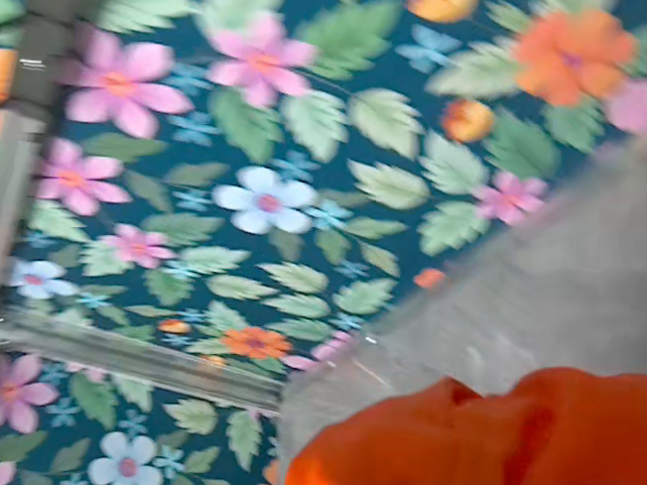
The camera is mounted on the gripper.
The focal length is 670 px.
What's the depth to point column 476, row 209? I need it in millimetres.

Looks like 605 millimetres.

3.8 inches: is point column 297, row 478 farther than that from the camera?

yes

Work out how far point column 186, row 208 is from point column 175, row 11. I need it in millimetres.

202 millimetres

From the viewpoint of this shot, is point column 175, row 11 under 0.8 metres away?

yes

